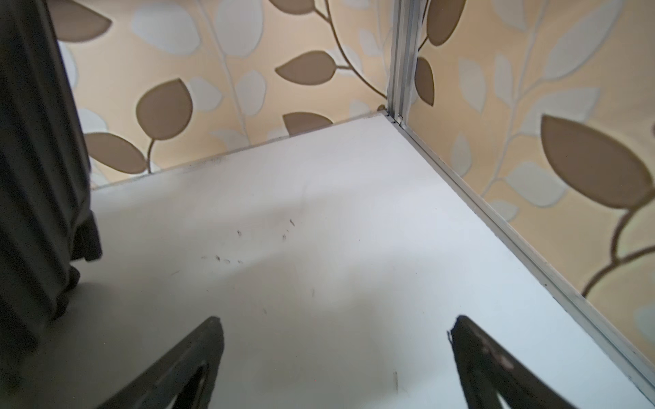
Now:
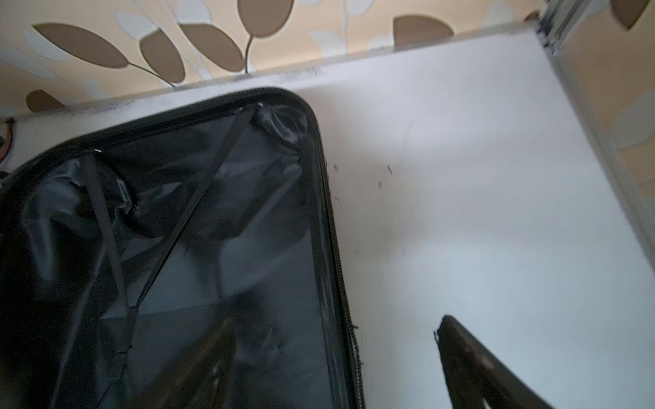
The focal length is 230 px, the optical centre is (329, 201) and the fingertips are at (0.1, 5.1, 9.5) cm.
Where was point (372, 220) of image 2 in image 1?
[279, 271]
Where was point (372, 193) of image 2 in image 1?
[277, 246]
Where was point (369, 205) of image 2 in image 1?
[275, 258]
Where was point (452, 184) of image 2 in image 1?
[347, 221]
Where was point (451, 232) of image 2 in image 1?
[354, 261]
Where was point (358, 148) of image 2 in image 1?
[261, 211]
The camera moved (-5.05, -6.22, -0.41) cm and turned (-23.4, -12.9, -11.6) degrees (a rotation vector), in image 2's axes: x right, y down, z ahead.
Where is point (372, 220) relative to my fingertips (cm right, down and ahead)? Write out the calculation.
Match in image 1: (279, 271)
Lens distortion: small
Corrected for the turn = (279, 271) rotated by (23.4, 12.9, 11.6) degrees = (330, 169)
Shift in y = 169 - 220 = -51 px
Pixels from centre = 169 - 201 = -32 px
Depth = (focal length * move down - pixels from centre * move ahead) / shift = (230 * (-6.22) - (-32) * (-0.41)) / (-51) = (-1430.6 - 13.12) / (-51) = -1443.72 / (-51) = 28.3 cm
Right of the camera ≈ 5.3 cm
Down from the camera ≈ 2.1 cm
From the fingertips = (right, down, depth) - fingertips = (5.3, 2.1, 28.3) - (0.1, 5.1, 9.5) = (5.2, -3.0, 18.8) cm
If I closed now, would that point be between the fingertips? no
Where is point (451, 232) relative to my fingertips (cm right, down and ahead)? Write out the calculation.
Match in image 1: (354, 261)
Lens distortion: small
Corrected for the turn = (354, 261) rotated by (23.4, 12.9, 11.6) degrees = (404, 176)
Shift in y = 176 - 232 = -56 px
Pixels from centre = 176 - 201 = -25 px
Depth = (focal length * move down - pixels from centre * move ahead) / shift = (230 * (-6.22) - (-25) * (-0.41)) / (-56) = (-1430.6 - 10.25) / (-56) = -1440.85 / (-56) = 25.7 cm
Right of the camera ≈ 13.7 cm
Down from the camera ≈ 3.2 cm
From the fingertips = (right, down, depth) - fingertips = (13.7, 3.2, 25.7) - (0.1, 5.1, 9.5) = (13.6, -1.9, 16.2) cm
If I closed now, would that point be between the fingertips? no
